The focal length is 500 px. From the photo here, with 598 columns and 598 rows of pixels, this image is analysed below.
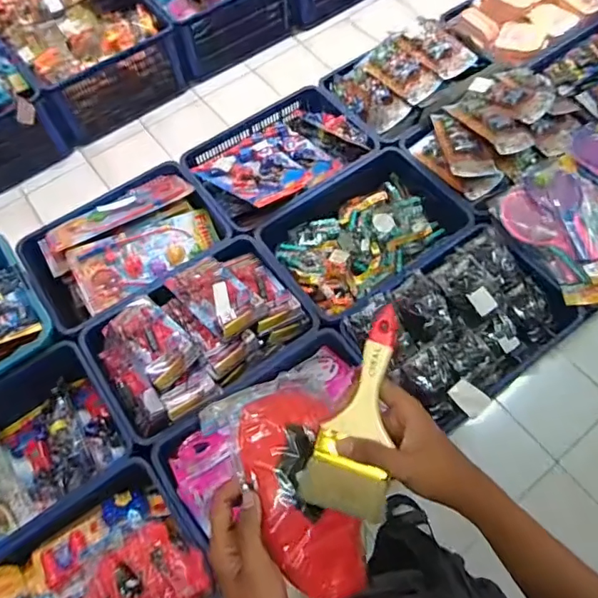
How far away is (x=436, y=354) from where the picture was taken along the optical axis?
4.440ft

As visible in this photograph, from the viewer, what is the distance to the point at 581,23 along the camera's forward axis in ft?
6.31

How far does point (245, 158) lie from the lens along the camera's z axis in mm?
1714

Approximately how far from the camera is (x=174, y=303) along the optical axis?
1.45 meters

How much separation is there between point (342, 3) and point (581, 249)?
5.859 feet

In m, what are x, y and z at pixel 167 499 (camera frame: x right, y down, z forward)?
(-0.329, 0.500, 1.238)

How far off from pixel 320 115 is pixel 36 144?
1164 mm

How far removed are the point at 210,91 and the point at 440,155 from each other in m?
1.16

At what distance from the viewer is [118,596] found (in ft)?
3.51

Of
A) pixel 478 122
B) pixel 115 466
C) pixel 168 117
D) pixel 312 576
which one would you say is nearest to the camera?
pixel 312 576

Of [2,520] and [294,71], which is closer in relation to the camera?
[2,520]

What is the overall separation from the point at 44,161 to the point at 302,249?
4.005 feet

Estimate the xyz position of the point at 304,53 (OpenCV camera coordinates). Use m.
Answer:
(0.025, -1.157, 2.330)

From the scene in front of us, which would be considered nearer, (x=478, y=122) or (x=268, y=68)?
(x=478, y=122)

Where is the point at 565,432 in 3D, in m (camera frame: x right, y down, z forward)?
(0.886, 0.445, 1.646)

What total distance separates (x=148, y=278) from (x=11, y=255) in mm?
448

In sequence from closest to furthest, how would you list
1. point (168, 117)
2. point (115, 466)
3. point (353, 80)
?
point (115, 466) → point (353, 80) → point (168, 117)

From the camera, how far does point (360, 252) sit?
1.65 meters

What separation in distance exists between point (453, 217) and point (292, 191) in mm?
547

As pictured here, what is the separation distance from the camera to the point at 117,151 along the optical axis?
7.066 feet

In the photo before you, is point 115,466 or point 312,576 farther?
point 115,466

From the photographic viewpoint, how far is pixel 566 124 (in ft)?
5.55

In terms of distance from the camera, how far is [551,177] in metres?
1.55
